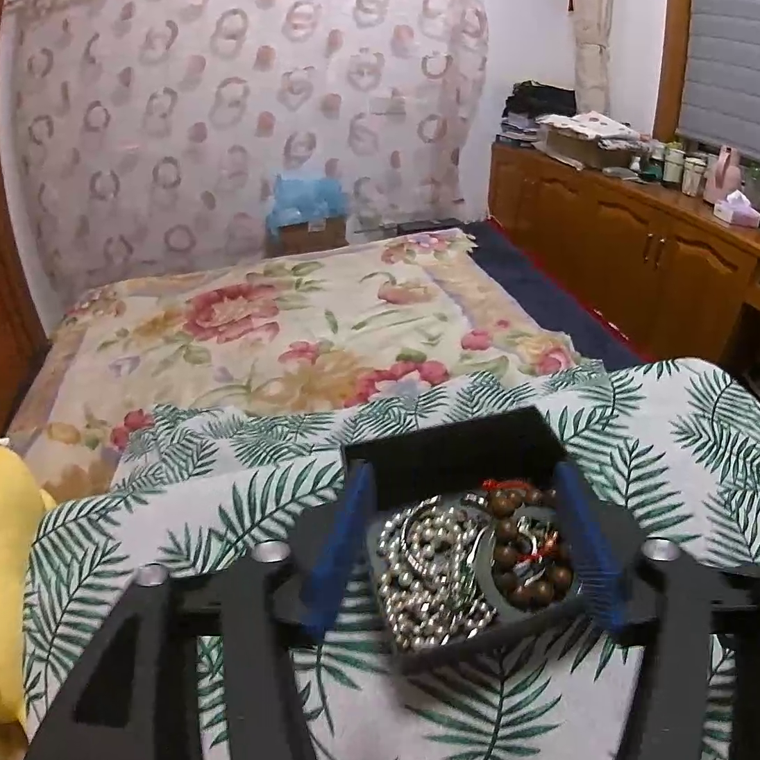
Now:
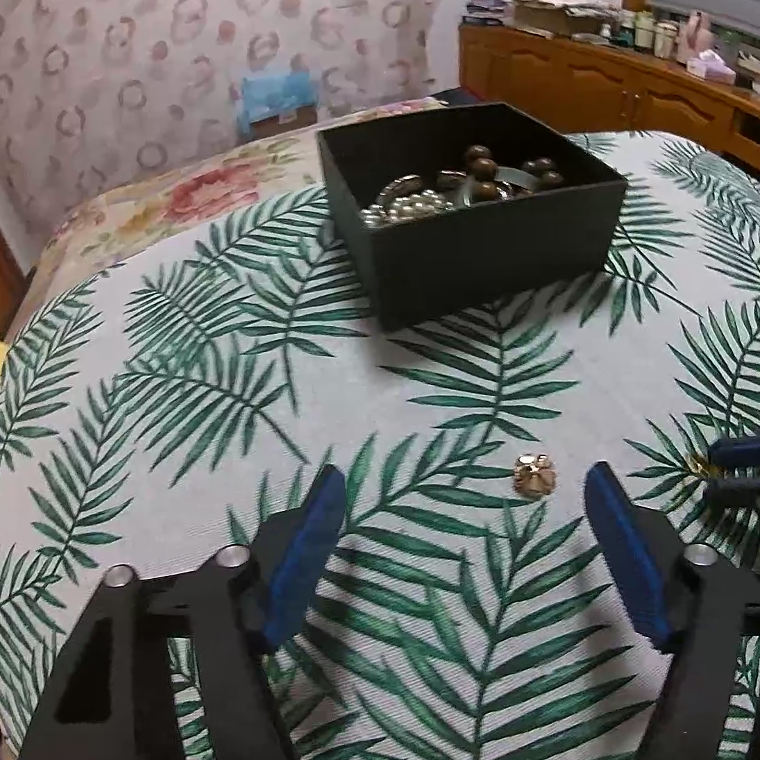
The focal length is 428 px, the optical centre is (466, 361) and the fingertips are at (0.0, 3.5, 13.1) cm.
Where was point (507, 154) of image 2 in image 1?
[532, 461]
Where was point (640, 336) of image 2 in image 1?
[621, 678]
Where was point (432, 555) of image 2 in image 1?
out of view
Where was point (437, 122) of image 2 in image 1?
[465, 439]
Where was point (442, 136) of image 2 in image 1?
[469, 452]
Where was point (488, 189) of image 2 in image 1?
[507, 554]
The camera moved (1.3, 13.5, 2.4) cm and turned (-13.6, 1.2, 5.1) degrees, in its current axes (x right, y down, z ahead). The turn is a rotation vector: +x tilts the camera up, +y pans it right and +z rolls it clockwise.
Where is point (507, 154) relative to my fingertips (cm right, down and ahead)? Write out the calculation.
In image 1: (532, 461)
Lens distortion: too large to triangulate
Depth by eye: about 26.4 cm
Right of the camera: about 2.8 cm
Down from the camera: about -14.0 cm
Offset = (right, down, depth) - fingertips = (2.8, -14.0, 26.4) - (0.0, 3.5, 13.1) = (2.8, -17.5, 13.3) cm
Between the fingers? no
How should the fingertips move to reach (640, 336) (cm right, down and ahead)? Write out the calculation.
In image 1: (621, 678)
Lens distortion: too large to triangulate
Depth by eye: about 19.5 cm
Right of the camera: about 8.5 cm
Down from the camera: about -1.2 cm
Offset = (right, down, depth) - fingertips = (8.5, -1.2, 19.5) - (0.0, 3.5, 13.1) = (8.5, -4.7, 6.4) cm
Between the fingers? no
